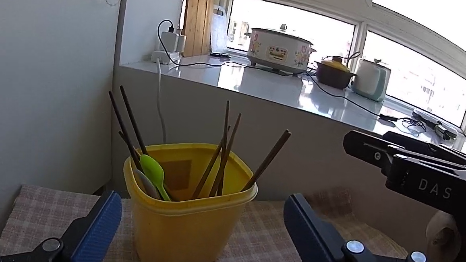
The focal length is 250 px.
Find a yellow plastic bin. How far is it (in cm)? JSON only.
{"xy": [179, 236], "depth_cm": 24.5}
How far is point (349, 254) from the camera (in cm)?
6.6
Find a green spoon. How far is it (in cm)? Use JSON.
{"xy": [153, 170], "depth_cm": 27.4}
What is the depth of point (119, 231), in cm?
33.7
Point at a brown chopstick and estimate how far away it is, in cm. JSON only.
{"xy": [282, 139], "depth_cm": 23.6}
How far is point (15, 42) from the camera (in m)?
0.275
